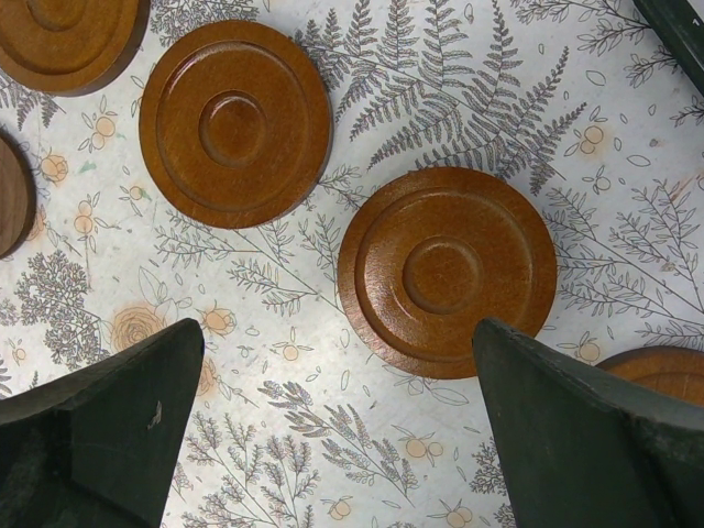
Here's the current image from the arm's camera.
viewer distance to the surface at column 362, row 480 (centimeters) = 27.7
the surface at column 529, row 133 camera distance (centimeters) = 24.0
the surface at column 426, row 320 to the surface at column 146, row 114 dist (centimeters) = 19.1
sensor-to-surface at column 146, row 114 distance (centimeters) = 26.2
